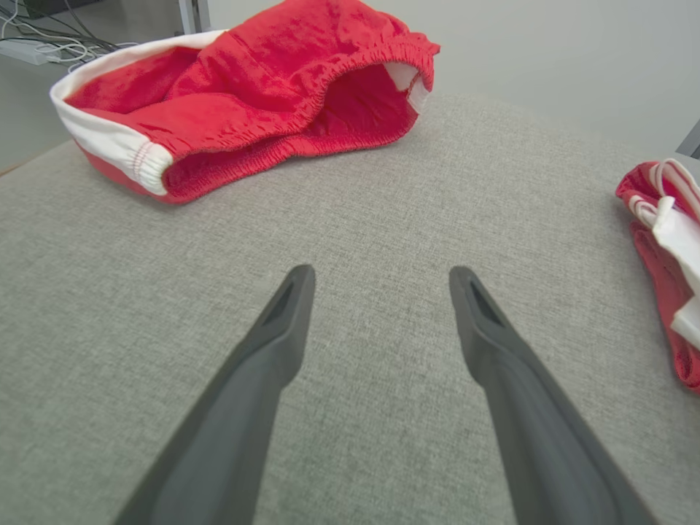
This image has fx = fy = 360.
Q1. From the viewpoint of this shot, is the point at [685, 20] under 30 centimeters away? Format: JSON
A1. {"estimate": false}

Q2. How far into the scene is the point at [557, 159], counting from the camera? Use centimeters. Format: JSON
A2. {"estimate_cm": 26.6}

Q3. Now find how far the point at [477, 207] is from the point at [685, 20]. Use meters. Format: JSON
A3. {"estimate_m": 0.576}

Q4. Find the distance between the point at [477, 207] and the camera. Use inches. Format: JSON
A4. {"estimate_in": 8.4}

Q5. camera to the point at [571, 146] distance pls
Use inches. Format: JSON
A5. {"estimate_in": 11.3}

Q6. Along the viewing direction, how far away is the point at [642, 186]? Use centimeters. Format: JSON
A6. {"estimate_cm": 20.4}

